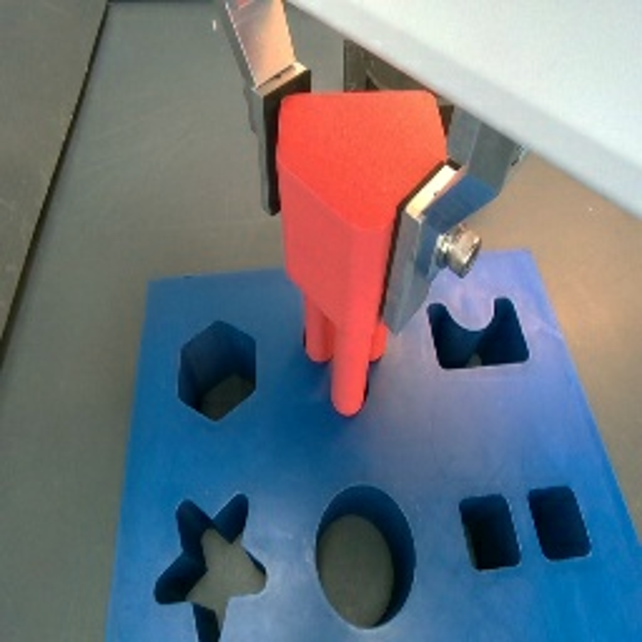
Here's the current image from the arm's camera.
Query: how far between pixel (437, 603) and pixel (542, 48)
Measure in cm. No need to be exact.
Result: About 15 centimeters.
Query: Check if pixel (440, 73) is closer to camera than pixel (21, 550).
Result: Yes.
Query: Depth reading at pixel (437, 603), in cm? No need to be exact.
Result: About 16 centimeters.
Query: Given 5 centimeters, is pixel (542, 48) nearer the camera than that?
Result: No.
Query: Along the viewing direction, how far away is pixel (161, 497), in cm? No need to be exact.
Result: About 18 centimeters.
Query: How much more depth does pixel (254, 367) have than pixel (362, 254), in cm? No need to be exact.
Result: About 11 centimeters.
